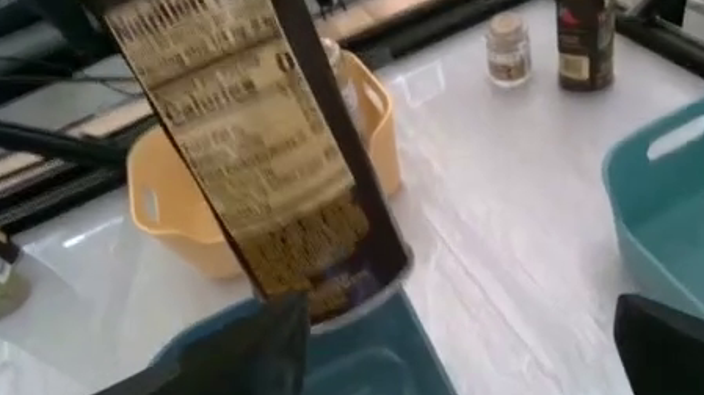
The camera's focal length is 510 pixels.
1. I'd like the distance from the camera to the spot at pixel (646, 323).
Approximately 86 mm.
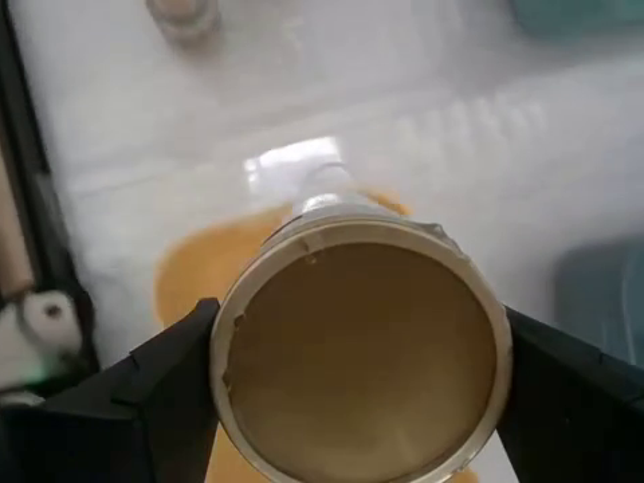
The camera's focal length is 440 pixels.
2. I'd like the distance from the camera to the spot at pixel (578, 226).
Approximately 325 mm.
